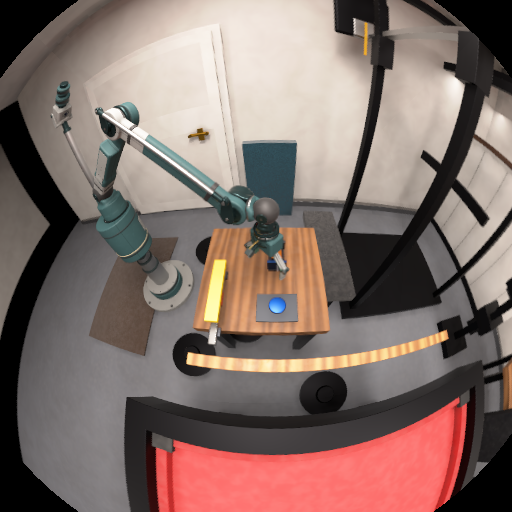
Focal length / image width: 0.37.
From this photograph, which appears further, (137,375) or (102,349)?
(102,349)

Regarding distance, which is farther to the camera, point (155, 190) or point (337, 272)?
point (155, 190)

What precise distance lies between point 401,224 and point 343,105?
172.3 centimetres

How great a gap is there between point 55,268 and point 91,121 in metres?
2.560

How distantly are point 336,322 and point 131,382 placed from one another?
1866 millimetres

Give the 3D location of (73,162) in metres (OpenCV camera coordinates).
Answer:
(-2.705, -1.386, 1.575)

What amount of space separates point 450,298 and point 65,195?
237.14 inches

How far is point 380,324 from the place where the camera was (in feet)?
4.348

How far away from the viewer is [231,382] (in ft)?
3.850

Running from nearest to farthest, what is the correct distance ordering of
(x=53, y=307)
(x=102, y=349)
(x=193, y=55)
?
1. (x=193, y=55)
2. (x=102, y=349)
3. (x=53, y=307)

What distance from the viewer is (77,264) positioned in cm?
196.8

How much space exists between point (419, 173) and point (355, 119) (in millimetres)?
1225

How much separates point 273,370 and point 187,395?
1.127 meters

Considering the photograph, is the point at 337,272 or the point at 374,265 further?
the point at 374,265

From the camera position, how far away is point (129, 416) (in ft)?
1.116

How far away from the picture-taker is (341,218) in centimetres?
161.9

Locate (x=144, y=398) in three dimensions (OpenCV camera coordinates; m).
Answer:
(-0.394, 0.503, 0.443)

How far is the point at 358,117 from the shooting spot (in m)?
1.310

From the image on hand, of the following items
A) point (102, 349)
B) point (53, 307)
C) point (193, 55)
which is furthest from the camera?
point (53, 307)

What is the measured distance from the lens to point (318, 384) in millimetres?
1072

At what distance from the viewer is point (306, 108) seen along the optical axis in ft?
4.391

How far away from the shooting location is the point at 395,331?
1.260 meters

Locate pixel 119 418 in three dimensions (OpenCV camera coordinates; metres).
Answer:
(-1.212, 1.442, 0.887)
